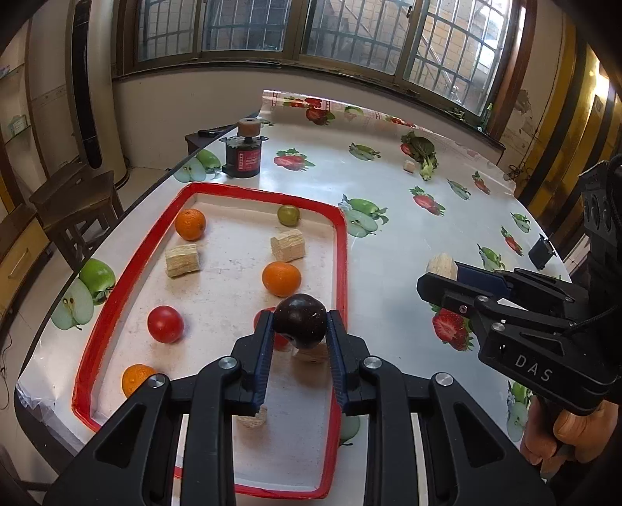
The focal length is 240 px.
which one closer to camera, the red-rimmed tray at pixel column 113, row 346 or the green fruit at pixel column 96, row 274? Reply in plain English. Between the red-rimmed tray at pixel column 113, row 346 and the green fruit at pixel column 96, row 274, the lens is nearest to the red-rimmed tray.
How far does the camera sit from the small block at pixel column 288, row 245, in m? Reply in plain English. The distance from the camera to the small block at pixel column 288, row 245 is 0.24 m.
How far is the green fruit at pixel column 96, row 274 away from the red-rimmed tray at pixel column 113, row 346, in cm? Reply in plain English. Taking depth into account, the green fruit at pixel column 96, row 274 and the red-rimmed tray at pixel column 113, row 346 are 8 cm apart.
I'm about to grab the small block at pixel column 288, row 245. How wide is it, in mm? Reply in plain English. The real width of the small block at pixel column 288, row 245 is roughly 35 mm.
